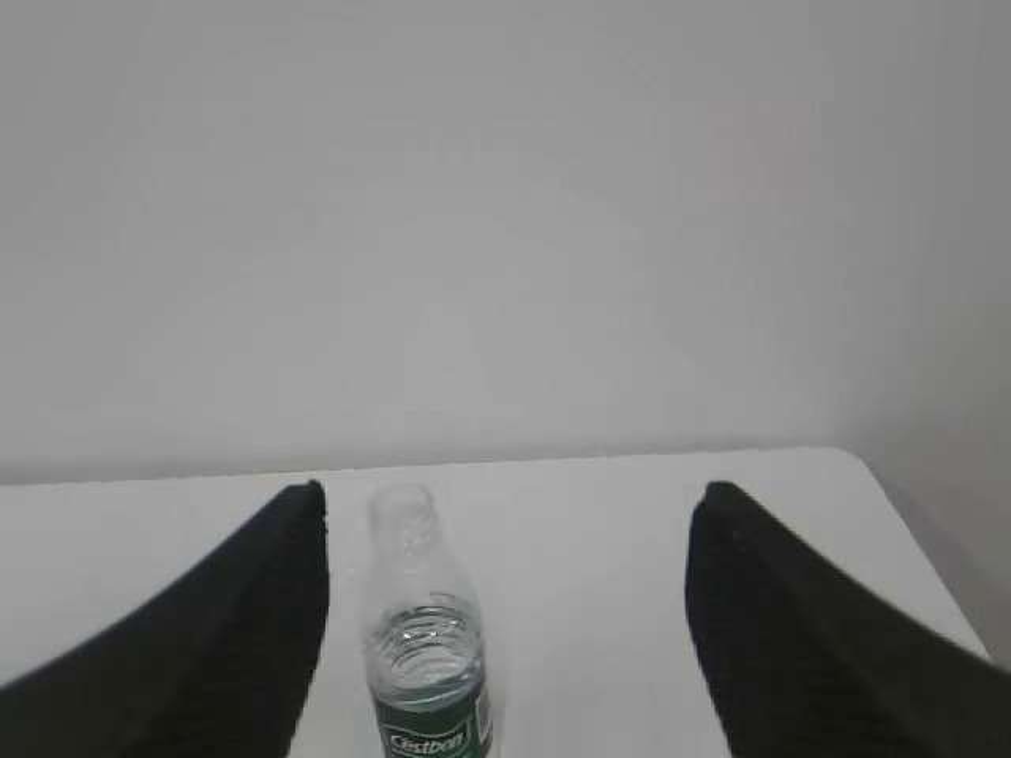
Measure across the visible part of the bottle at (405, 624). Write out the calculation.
Physical size ≈ 5.4 cm
Endpoints: (362, 630), (480, 616)
Apparent size = √((480 − 362)² + (630 − 616)²) = 119 px
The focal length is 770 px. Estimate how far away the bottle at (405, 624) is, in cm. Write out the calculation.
Distance = focal length × physical size ÷ apparent size = 770 × 5.4 ÷ 119 = 34.9 cm
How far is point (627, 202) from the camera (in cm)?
56.4
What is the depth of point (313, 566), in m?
0.110
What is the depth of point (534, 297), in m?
0.606
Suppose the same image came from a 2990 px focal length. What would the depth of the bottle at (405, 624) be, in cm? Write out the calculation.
Distance = focal length × physical size ÷ apparent size = 2990 × 5.4 ÷ 119 = 135.7 cm
